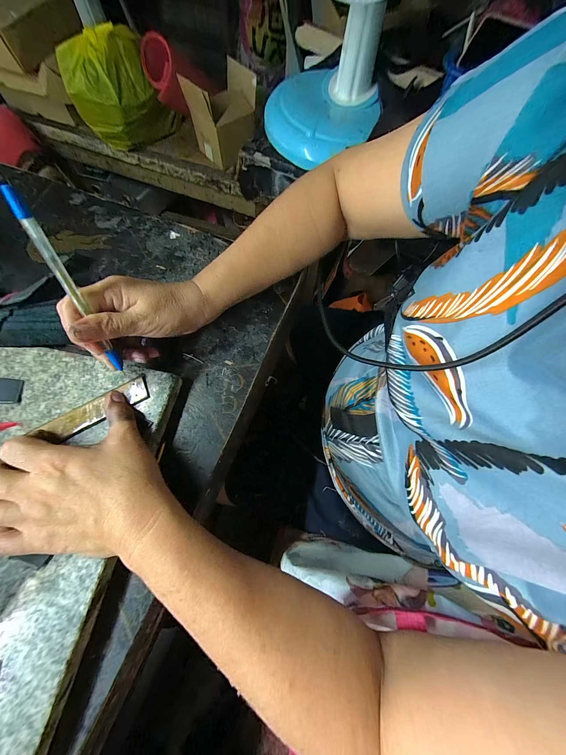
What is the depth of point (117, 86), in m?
0.653
